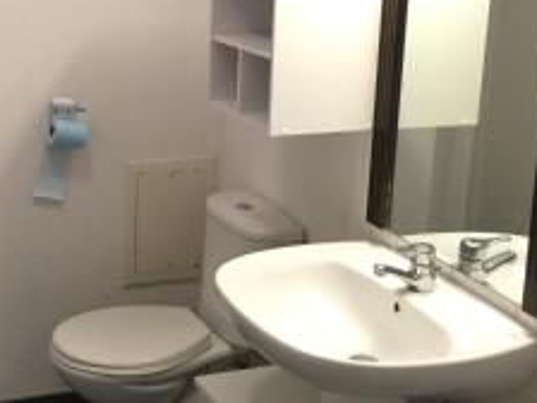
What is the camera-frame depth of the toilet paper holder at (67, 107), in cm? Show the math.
Edge pixels: (47, 106), (87, 108)
Real size parallel to the image plane ≈ 11.3 cm
Apparent size = √((87 - 47)² + (108 - 106)²) = 40 px
Focal length ≈ 1030 px
Depth = focal length × real size / apparent size = 1030 × 11.3 / 40 = 291.0 cm
